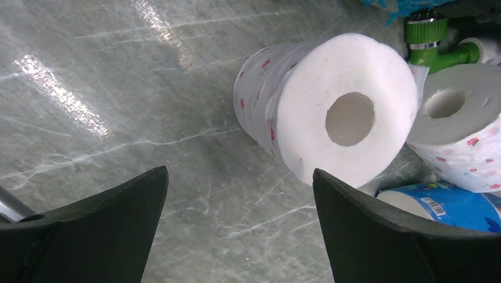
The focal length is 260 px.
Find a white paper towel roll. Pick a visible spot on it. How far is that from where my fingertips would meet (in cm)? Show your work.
Where the fingertips would meet: at (239, 173), depth ≈ 14.9 cm
White paper towel roll: at (454, 137), depth ≈ 25.3 cm
Forward = object depth − fingertip depth = 25.3 − 14.9 = 10.4 cm
Right of the fingertips ≈ 21.2 cm
Down from the fingertips ≈ -2.4 cm
Total distance = √(forward² + right² + down²) = √(10.4² + 21.2² + (-2.4)²) = 23.7 cm
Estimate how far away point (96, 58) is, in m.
0.213
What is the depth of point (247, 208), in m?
0.305
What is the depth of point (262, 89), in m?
0.181
